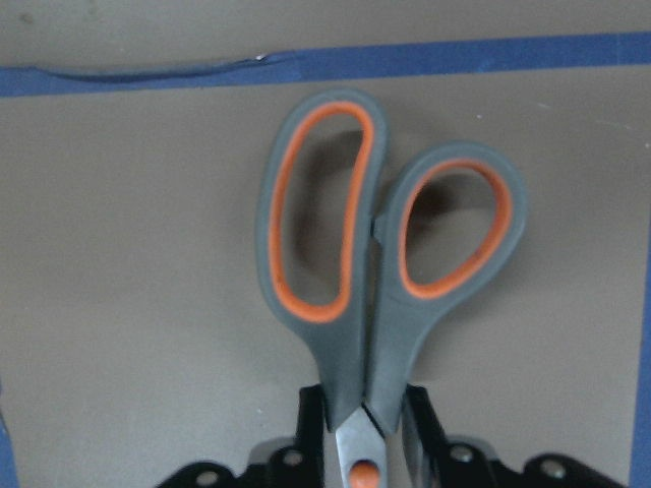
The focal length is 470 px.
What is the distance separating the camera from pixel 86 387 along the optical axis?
0.17 metres

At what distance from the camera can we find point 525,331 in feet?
0.55

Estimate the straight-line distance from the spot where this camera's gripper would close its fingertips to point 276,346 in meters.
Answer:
0.04

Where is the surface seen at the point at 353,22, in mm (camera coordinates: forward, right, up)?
(151, 8, 71)

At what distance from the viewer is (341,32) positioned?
15.1 cm

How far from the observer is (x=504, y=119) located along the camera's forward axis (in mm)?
155

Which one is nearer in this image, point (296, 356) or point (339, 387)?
point (339, 387)

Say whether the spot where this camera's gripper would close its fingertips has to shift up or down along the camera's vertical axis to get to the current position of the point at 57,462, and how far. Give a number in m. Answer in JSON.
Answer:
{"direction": "down", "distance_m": 0.025}

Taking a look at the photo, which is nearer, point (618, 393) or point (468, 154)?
point (468, 154)

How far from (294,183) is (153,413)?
9.9 cm

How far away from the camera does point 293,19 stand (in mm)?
151

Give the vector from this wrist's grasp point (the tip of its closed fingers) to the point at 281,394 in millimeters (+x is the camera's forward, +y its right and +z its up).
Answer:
(12, -29, 3)

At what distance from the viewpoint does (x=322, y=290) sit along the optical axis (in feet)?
0.54

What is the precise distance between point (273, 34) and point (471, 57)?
0.06m

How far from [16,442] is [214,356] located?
84 millimetres

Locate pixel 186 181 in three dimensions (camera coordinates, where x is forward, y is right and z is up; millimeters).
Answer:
(160, -48, 21)

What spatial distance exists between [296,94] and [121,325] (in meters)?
0.10

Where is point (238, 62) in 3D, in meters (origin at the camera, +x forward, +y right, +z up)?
(0.153, -0.029, 0.059)

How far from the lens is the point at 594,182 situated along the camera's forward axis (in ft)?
0.52

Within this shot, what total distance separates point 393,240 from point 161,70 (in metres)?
0.09

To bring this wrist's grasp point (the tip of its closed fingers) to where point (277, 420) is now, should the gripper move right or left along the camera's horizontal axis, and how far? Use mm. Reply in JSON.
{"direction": "left", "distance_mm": 30}

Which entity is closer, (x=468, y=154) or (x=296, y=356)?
(x=468, y=154)

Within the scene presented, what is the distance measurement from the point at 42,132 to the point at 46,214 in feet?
0.09

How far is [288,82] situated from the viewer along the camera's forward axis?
0.15 meters

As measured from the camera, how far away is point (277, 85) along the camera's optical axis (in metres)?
0.15
